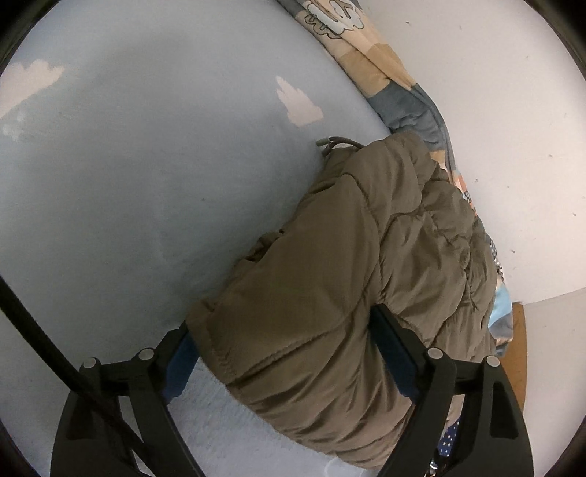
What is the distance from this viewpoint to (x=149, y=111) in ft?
0.36

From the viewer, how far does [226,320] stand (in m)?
0.07

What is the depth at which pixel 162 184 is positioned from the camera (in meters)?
0.11

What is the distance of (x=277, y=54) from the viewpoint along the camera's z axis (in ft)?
0.74

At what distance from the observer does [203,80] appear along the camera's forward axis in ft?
0.47

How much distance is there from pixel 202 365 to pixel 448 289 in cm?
17.4

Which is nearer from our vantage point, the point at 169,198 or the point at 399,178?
the point at 169,198

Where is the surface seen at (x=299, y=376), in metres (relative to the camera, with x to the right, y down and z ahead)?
(0.003, 0.048, 0.073)

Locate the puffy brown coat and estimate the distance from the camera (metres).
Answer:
[330, 294], 0.081 metres

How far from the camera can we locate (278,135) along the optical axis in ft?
0.62

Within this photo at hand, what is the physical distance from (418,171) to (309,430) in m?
0.20

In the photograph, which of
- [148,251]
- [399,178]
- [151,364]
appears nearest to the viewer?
[151,364]

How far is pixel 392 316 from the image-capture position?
9.1 cm

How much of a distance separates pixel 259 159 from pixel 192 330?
136 millimetres

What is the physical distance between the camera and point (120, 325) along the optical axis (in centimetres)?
8.3

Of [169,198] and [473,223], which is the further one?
[473,223]

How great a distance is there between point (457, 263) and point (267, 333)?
17.3 centimetres

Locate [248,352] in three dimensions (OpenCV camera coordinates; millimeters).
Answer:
(-15, 36, 70)
